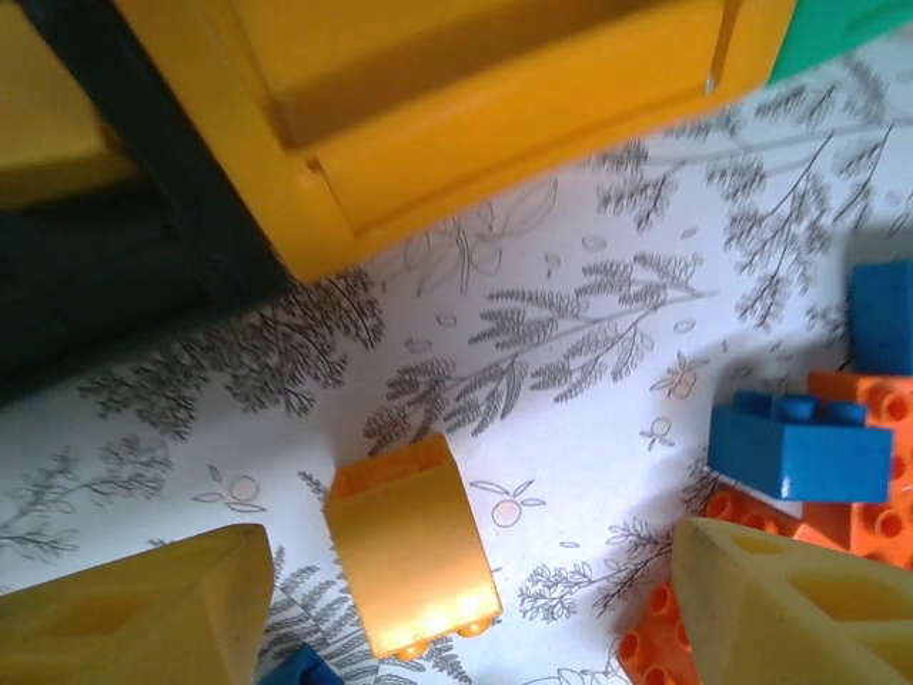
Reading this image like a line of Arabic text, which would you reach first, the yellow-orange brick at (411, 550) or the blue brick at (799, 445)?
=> the blue brick
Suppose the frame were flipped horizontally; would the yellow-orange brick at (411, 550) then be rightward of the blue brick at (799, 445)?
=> yes
